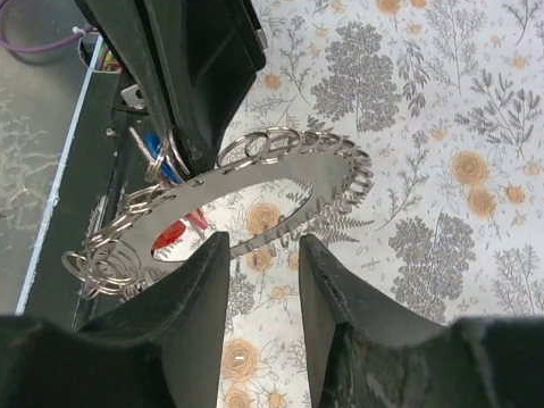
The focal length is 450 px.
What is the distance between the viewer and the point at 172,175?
0.543 feet

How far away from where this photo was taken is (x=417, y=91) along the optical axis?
530 mm

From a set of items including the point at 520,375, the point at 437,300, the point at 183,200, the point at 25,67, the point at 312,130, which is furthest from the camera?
the point at 25,67

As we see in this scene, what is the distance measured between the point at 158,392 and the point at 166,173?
117 mm

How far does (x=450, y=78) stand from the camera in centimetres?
53.3

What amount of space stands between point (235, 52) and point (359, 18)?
415 millimetres

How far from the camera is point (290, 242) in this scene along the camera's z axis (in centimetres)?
48.3

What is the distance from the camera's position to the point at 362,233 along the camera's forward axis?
0.484 metres

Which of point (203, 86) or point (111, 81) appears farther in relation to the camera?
point (111, 81)

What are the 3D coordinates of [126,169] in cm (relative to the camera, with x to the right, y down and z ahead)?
(-16.9, -4.0, 51.4)

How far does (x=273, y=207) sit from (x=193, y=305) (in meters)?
0.409

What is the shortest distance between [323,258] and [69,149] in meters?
0.487

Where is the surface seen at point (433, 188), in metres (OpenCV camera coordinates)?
(0.179, -0.018, 0.495)

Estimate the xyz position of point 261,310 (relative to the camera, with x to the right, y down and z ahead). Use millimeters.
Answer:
(-11, 111, 465)

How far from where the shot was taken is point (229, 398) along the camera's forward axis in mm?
442

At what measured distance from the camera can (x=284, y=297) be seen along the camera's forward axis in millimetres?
468

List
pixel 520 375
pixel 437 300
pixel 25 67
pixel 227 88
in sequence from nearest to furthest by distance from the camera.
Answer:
pixel 520 375 → pixel 227 88 → pixel 437 300 → pixel 25 67

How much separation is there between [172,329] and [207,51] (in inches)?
5.85

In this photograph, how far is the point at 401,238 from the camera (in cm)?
48.1

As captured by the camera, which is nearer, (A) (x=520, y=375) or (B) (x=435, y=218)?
(A) (x=520, y=375)

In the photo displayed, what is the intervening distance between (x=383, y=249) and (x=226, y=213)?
0.175m

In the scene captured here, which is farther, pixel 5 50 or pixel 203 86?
pixel 5 50

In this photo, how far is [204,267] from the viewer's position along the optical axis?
0.361ft
